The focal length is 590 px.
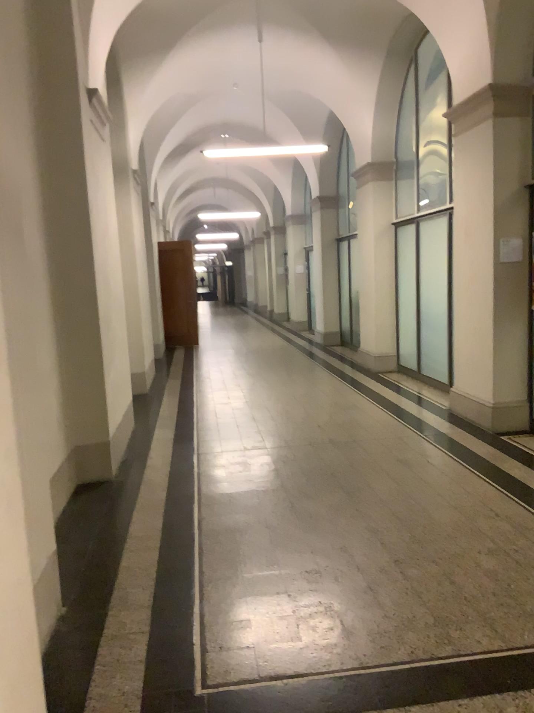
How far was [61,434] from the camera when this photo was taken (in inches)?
172

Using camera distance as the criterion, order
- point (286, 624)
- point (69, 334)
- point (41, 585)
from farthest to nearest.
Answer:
1. point (69, 334)
2. point (286, 624)
3. point (41, 585)

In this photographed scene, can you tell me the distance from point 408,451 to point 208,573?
233 centimetres

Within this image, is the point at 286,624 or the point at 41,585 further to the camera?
the point at 286,624

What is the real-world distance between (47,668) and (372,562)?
1588mm

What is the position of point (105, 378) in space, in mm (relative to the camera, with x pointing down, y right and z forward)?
(239, -1273, 4707)

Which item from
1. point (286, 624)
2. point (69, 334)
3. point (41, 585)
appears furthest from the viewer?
point (69, 334)

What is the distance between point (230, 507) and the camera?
3844mm

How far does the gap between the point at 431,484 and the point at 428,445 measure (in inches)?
34.5

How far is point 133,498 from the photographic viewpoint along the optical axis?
13.5 ft

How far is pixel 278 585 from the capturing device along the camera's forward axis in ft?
9.40

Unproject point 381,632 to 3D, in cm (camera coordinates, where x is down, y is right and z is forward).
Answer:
(118, 48, 246)

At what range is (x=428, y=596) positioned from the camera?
2707 millimetres

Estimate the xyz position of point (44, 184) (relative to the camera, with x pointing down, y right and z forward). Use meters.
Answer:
(-1.19, -1.60, 4.28)

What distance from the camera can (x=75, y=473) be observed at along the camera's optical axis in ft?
14.6

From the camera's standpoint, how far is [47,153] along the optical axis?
426cm

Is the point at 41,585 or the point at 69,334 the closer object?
the point at 41,585

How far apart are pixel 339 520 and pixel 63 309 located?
8.29ft

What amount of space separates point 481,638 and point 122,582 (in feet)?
5.53

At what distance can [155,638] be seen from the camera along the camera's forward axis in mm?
2492

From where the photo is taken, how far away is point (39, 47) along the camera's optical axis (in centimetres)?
420

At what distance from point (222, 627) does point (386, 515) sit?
141 centimetres
